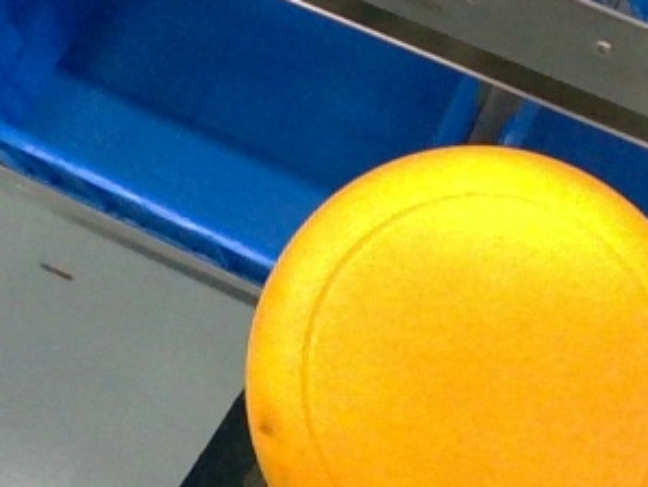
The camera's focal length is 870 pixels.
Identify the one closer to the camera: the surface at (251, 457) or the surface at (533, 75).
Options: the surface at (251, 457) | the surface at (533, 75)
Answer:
the surface at (251, 457)
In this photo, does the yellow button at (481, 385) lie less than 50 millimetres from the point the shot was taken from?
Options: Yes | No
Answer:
No
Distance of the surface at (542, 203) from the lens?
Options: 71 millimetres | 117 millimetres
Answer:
71 millimetres
